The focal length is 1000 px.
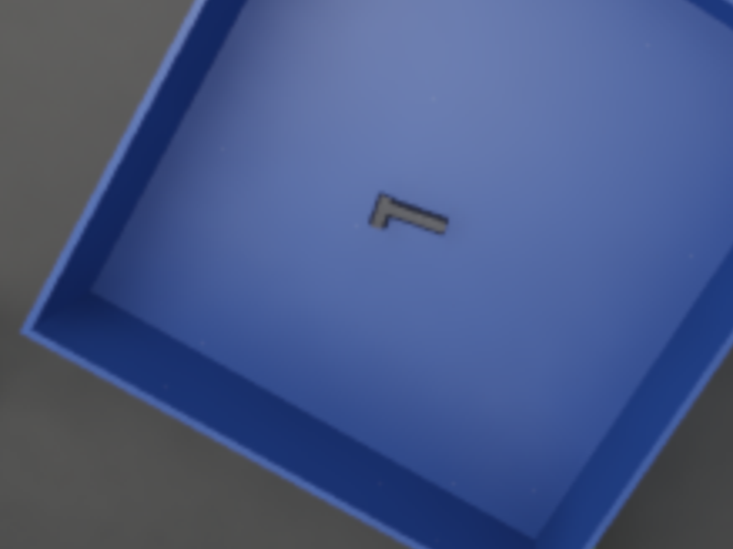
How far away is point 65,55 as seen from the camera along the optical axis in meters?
0.48

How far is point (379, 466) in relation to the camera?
493 millimetres

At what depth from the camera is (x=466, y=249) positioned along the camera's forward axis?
477 millimetres

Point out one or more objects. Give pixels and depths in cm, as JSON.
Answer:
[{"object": "bin", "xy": [476, 115], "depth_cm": 46.2}, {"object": "hex key", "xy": [406, 215], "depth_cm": 46.9}]

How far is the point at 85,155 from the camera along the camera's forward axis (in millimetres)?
492

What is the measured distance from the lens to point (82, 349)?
17.67 inches

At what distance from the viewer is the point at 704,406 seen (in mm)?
484

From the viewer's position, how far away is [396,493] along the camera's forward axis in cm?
47.7
